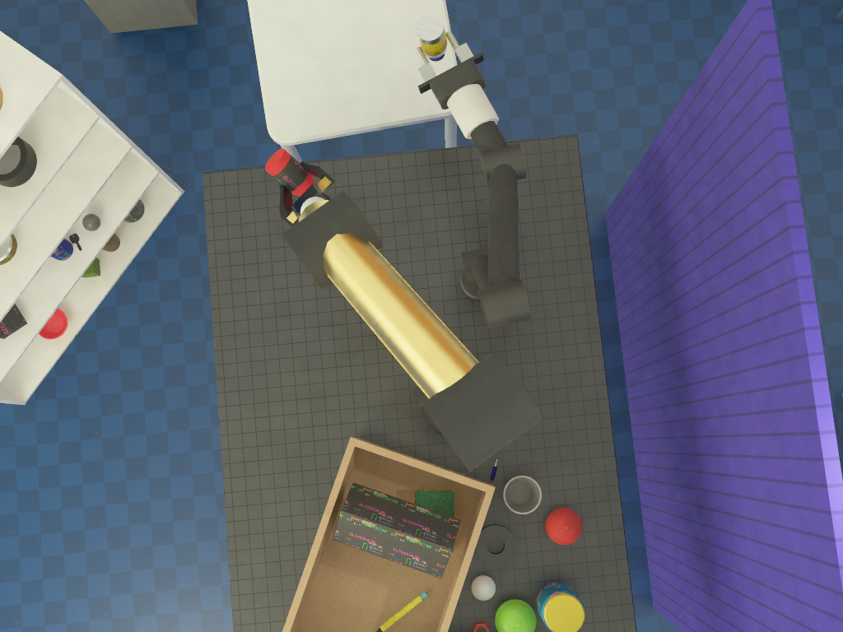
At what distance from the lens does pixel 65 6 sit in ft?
8.99

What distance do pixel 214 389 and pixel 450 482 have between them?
39.34 inches

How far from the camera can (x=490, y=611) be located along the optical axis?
5.794 ft

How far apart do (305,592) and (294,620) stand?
0.05 meters

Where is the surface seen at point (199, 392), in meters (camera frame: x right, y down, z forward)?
(-0.578, 0.201, 2.591)

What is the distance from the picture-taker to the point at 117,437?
2582 millimetres

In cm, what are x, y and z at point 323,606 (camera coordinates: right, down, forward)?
(-17.5, 51.9, 177.2)

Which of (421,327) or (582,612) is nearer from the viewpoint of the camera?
(421,327)

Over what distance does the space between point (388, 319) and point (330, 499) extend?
51.6cm

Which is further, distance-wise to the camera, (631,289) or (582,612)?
(631,289)

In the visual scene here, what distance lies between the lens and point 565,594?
1.64 metres

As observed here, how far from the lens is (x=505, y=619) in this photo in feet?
5.59

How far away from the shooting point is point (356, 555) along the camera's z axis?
1782 millimetres

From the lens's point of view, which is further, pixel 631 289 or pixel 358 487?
pixel 631 289

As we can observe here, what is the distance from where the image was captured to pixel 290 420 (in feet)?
5.97

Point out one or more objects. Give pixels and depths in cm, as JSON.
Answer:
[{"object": "box", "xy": [397, 530], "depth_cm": 164.9}, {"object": "bottle", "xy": [431, 37], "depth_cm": 159.7}]

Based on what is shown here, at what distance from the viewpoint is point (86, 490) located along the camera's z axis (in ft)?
8.42

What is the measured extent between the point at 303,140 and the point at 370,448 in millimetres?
818
